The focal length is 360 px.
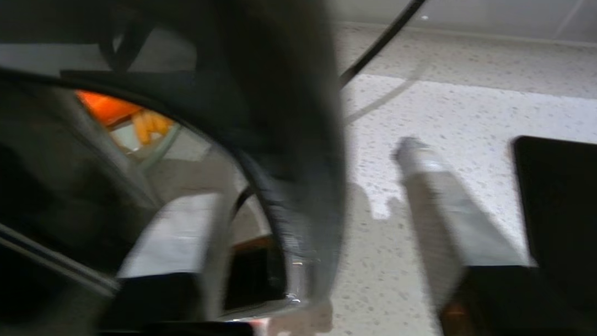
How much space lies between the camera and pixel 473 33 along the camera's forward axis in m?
0.30

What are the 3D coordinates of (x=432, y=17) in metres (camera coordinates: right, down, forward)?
(0.112, -0.126, 0.304)

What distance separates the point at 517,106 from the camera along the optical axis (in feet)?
1.05

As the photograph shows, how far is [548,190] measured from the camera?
274 mm

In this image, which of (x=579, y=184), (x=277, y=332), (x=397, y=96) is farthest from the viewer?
(x=397, y=96)

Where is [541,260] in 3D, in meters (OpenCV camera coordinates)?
(0.165, 0.063, 0.247)

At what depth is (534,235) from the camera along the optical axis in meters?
0.26

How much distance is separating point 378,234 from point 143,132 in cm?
20.4

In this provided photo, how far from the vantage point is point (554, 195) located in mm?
272

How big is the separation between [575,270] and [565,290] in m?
0.02

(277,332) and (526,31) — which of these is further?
(526,31)

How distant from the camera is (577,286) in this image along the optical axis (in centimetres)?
23.8

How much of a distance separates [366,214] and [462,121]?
125 millimetres

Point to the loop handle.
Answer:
[290, 133]

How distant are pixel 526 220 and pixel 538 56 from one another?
0.474 feet

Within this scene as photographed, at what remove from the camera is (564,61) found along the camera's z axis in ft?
1.01

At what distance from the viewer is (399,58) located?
34.0 cm

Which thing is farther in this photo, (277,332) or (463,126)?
(463,126)
